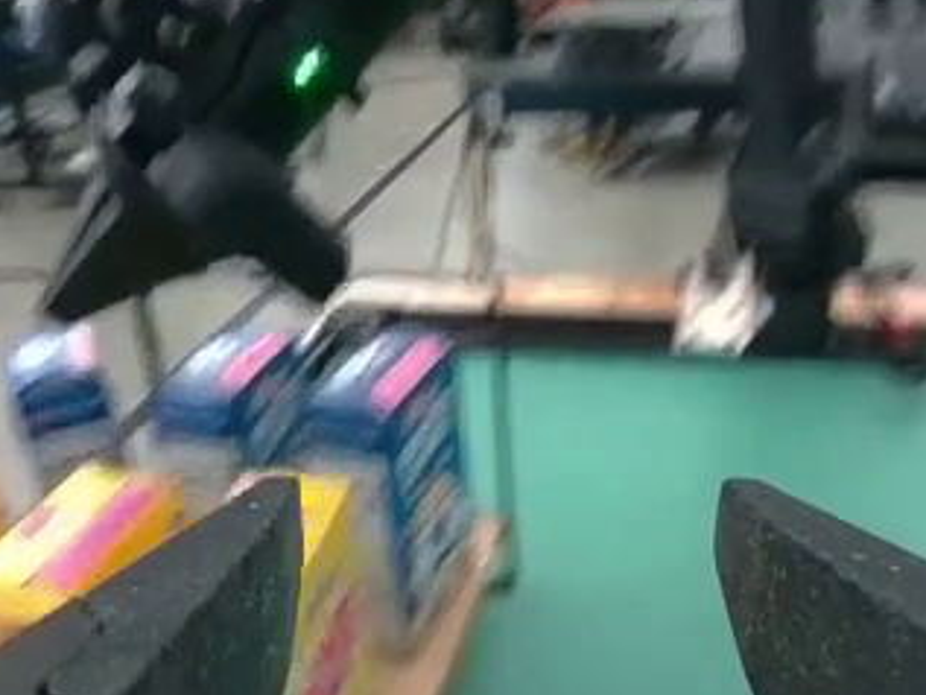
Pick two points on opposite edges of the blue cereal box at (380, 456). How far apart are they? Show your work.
Actual span ≈ 12.9 cm
Endpoints: (366, 346), (406, 647)
Apparent span = sqrt((406 - 366)^2 + (647 - 346)^2) = 304 px
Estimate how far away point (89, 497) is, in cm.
32.3
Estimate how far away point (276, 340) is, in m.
0.430
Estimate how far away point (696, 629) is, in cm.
47.1
